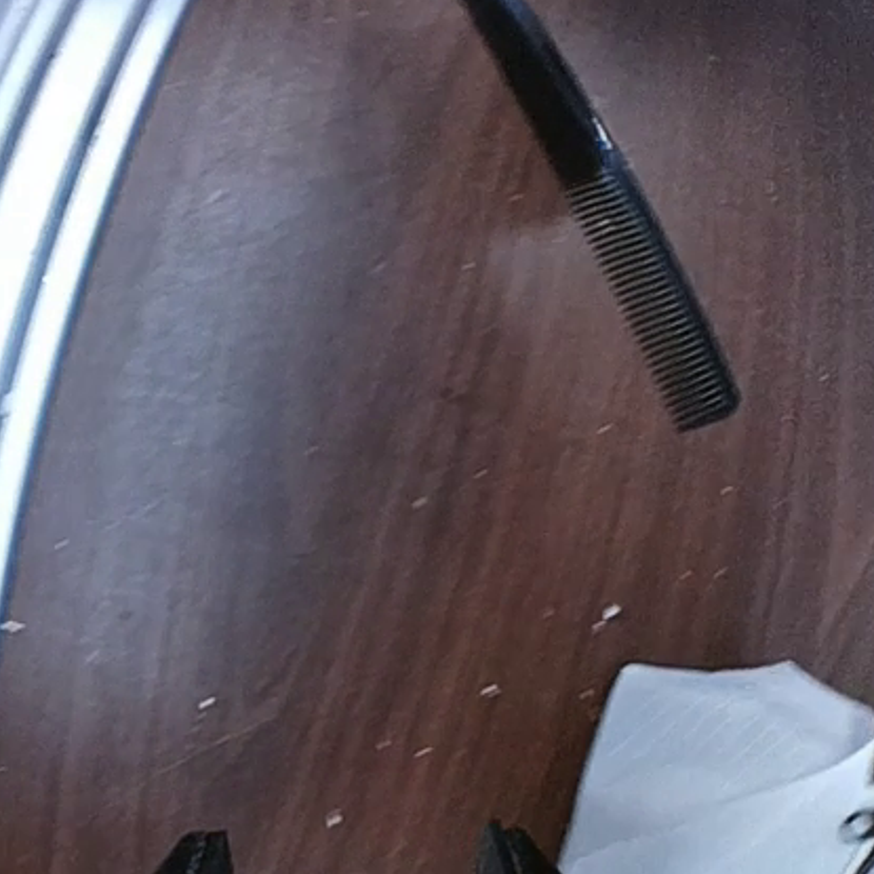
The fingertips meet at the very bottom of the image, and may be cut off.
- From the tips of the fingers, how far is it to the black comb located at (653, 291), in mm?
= 190
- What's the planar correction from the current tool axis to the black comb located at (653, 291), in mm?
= right by 97, up by 59
